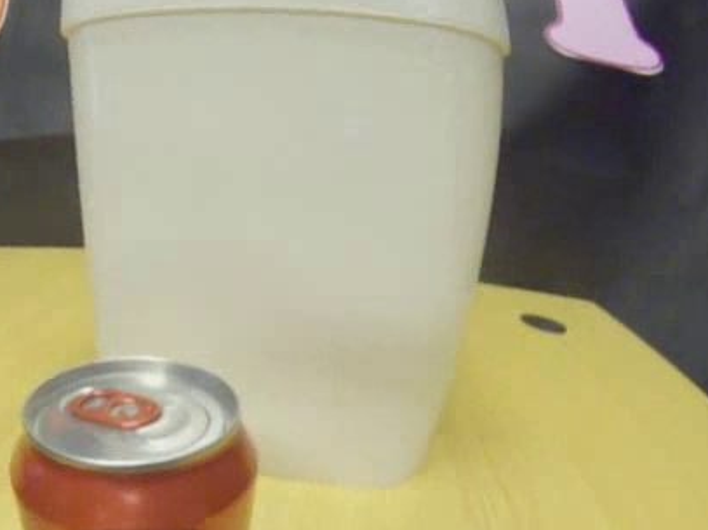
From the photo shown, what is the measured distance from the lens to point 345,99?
0.708 ft

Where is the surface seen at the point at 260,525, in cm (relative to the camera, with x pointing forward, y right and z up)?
(22.5, -3.8, -13.4)

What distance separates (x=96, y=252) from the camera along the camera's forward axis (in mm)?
236

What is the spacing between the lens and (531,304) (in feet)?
2.24

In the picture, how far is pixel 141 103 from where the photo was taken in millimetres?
213

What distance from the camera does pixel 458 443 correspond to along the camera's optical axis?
329 millimetres

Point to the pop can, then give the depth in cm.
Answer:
[133,529], 9.8 cm

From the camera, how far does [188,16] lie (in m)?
0.20

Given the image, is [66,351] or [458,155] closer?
[458,155]

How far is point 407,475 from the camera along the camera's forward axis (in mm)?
278

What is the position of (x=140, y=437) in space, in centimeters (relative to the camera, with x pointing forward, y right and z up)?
(11.0, -4.7, -4.3)

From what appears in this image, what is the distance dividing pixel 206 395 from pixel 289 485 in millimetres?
157

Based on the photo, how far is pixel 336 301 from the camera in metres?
0.24

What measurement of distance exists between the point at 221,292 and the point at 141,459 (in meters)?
0.14

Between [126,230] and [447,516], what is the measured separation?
0.725ft

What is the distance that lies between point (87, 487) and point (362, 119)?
18.1 centimetres

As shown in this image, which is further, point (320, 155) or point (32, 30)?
point (32, 30)
